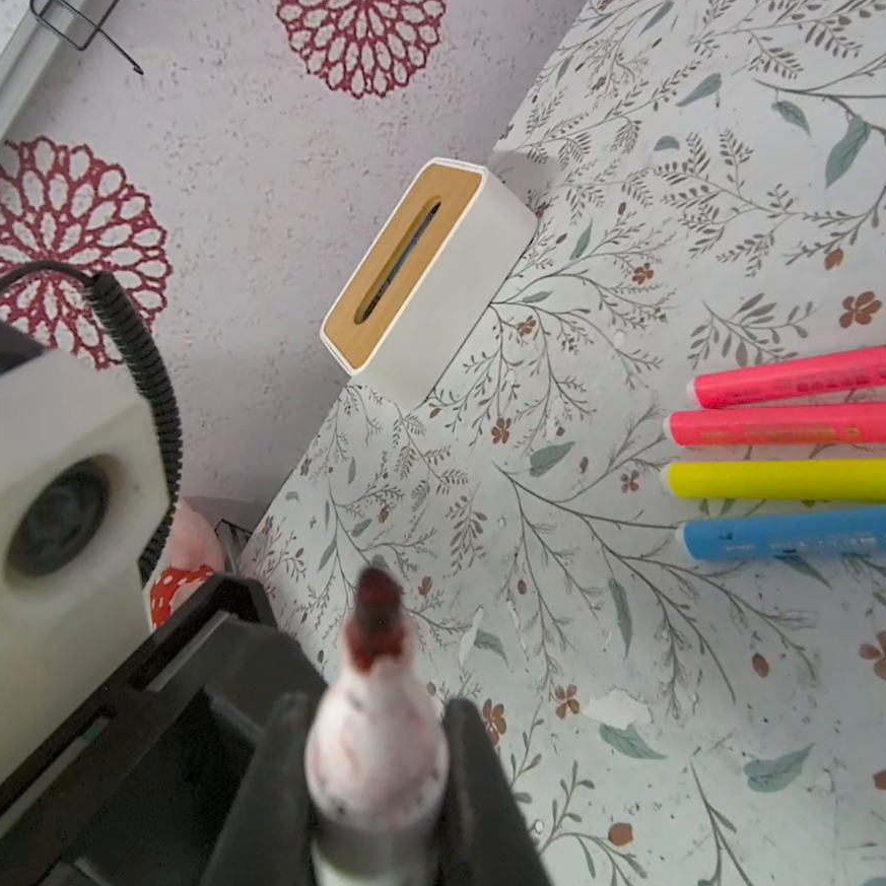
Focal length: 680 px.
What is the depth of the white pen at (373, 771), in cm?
6.7
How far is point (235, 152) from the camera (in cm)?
64.3
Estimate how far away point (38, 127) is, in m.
0.58
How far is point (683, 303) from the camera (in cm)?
37.6
